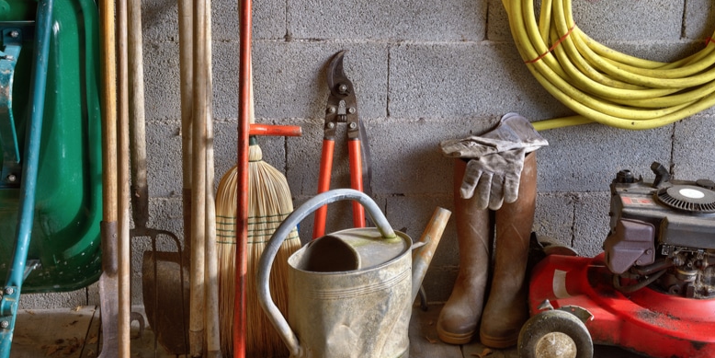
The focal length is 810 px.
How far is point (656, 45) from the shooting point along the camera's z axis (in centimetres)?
287

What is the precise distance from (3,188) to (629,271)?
2043 millimetres

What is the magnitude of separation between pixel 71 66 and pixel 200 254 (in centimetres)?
76

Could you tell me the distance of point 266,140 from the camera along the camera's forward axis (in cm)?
290

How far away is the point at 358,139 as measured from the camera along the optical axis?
284 cm

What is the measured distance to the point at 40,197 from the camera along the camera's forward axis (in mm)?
2719

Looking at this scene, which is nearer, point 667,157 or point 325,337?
point 325,337

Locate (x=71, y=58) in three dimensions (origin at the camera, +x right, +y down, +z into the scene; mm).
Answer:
(-932, -393, 2661)

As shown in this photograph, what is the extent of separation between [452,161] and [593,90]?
57 centimetres

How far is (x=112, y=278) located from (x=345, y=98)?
97cm

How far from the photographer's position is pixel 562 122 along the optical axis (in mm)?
2907

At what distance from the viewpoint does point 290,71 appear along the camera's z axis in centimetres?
285

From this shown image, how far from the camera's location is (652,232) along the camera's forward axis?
8.14 ft

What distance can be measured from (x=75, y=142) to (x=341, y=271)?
1.00 metres

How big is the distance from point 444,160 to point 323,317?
2.79 ft

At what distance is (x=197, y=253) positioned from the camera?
256cm

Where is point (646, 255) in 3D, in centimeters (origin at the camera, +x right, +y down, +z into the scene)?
(91, 24, 252)

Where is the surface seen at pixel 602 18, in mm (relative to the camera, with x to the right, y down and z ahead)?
(876, -572, 2837)

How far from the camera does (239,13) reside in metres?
2.61
